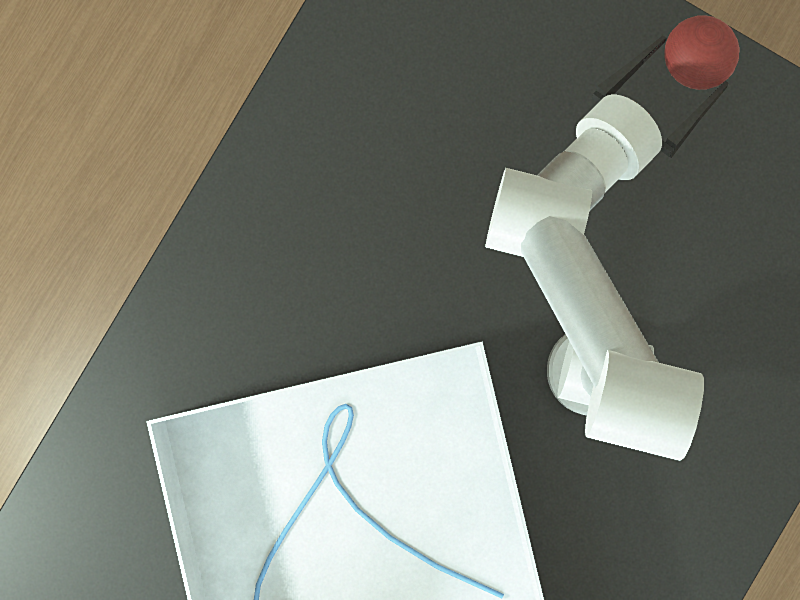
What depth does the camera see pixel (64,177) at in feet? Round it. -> 10 ft
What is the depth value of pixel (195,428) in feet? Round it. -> 7 ft
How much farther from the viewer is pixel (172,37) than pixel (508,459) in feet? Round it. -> 3 ft
